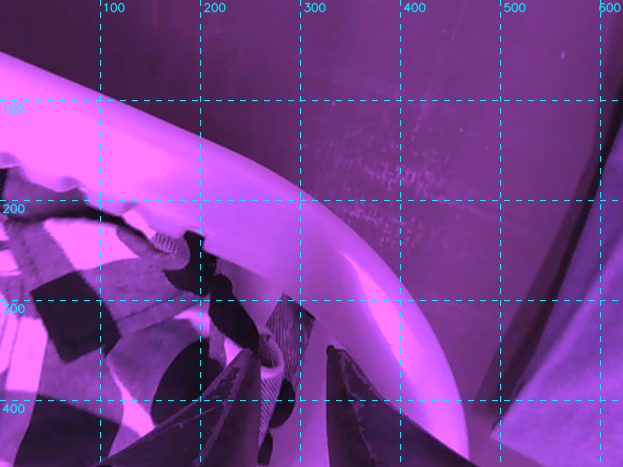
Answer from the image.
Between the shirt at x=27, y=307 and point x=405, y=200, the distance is 16.8 centimeters.
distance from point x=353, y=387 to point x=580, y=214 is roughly 20.8 centimeters
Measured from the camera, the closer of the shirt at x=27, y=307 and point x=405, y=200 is the shirt at x=27, y=307.
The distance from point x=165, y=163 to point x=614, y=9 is 21.6 centimeters.
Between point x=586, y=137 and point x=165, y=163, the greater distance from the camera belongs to point x=586, y=137.
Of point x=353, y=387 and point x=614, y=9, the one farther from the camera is point x=614, y=9.
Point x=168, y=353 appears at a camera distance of 23.3 centimeters.
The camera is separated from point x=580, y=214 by 27.8 centimeters.
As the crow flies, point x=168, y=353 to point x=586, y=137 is 20.9 centimeters.
